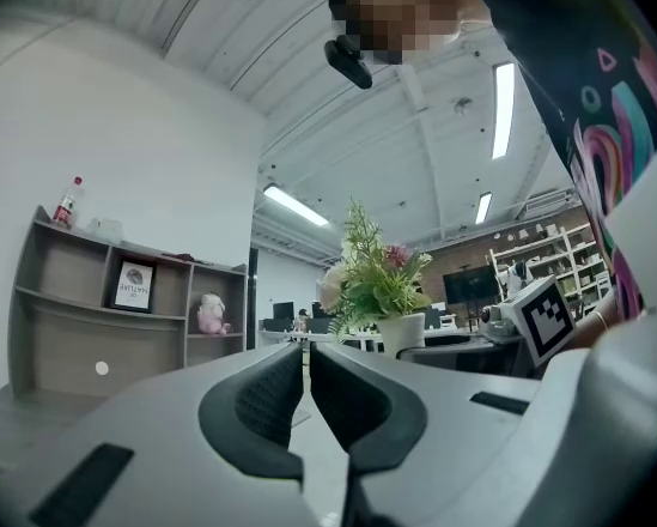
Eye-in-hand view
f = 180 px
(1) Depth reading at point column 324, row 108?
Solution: ~64.1 in.
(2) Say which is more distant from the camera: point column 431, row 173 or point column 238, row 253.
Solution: Point column 431, row 173.
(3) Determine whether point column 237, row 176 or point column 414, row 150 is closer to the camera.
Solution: Point column 237, row 176.
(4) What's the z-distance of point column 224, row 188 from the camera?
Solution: ~40.3 in.
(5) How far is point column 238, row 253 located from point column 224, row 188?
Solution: ~17.9 in.
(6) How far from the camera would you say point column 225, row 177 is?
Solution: ~40.9 in.
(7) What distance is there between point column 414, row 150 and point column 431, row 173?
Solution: ~26.5 in.
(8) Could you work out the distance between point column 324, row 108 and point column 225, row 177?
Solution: ~57.4 in.
